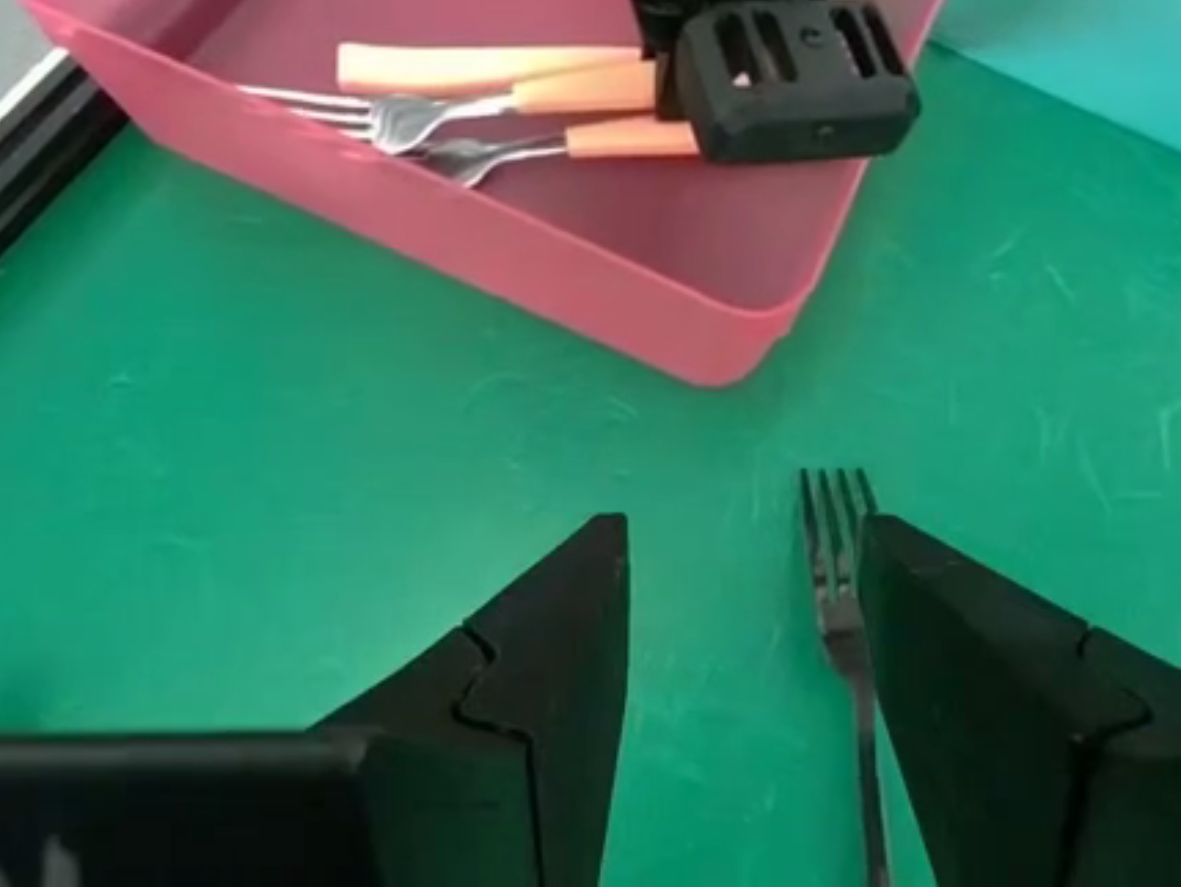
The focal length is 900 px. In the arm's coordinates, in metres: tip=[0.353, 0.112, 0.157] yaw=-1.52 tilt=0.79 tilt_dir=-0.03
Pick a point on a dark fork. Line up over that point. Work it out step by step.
Dark fork: pixel (835, 491)
Going straight down, the gripper lands at: (657, 705)
Gap right in the picture ≈ 0.056 m
Gap up in the picture ≈ 0.064 m
Picture right, in the arm's axes = (cos(yaw), sin(yaw)) = (cos(-1.52), sin(-1.52)) = (0.051, -0.999)
Picture up, in the arm's axes = (-sin(yaw), cos(yaw)) = (0.999, 0.051)
Move = gap right * picture right + gap up * picture up = 0.056 * (0.051, -0.999) + 0.064 * (0.999, 0.051) = (0.067, -0.053) m
Goal = tip + move = (0.353, 0.112) + (0.067, -0.053) = (0.420, 0.059) m
Distance to move = sqrt(0.067^2 + (-0.053)^2) = 0.085 m
Lined up before the move (within 0.02 m)? 0.085 >= 0.02, so no
